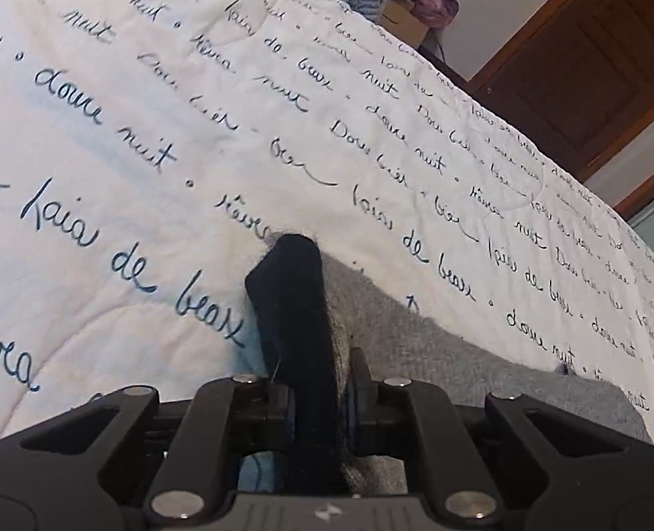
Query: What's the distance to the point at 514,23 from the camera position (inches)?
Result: 82.6 in
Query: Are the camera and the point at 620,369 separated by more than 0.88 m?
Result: No
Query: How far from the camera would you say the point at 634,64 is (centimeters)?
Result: 203.5 cm
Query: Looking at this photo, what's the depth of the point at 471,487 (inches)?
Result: 2.5 in
